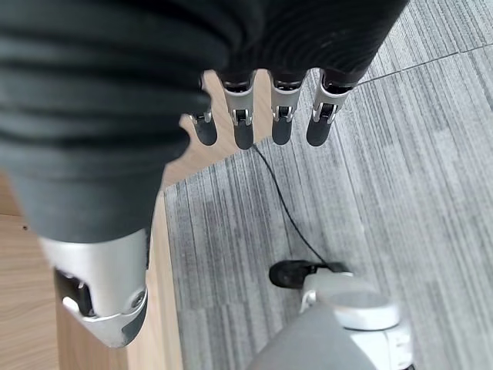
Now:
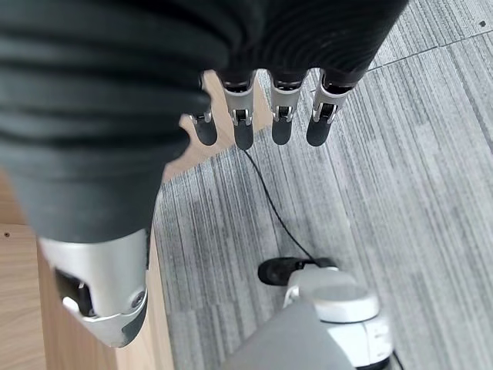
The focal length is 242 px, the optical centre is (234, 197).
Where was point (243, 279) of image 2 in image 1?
[254, 280]
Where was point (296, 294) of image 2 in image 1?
[312, 298]
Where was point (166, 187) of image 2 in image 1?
[181, 186]
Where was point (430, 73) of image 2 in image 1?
[450, 79]
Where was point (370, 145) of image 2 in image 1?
[387, 150]
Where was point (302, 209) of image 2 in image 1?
[315, 212]
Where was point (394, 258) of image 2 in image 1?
[409, 266]
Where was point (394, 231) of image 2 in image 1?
[409, 238]
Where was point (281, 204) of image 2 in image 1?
[294, 207]
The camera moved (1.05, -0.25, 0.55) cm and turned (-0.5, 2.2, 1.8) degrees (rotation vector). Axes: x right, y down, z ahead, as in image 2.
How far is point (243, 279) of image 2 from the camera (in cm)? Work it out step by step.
Same point in image 1: (254, 280)
Lens distortion: small
With the camera's turn undone = (254, 280) rotated by (0.5, -2.2, -1.8) degrees = (247, 277)
Disparity in x = 247 - 243 = 4 px, too small to triangulate
Depth ~ 62.3 cm
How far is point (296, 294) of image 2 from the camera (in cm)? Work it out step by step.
Same point in image 1: (312, 298)
Lens distortion: small
With the camera's turn undone = (312, 298) rotated by (0.5, -2.2, -1.8) degrees = (305, 292)
Disparity in x = 305 - 296 = 9 px, too small to triangulate
Depth ~ 29.6 cm
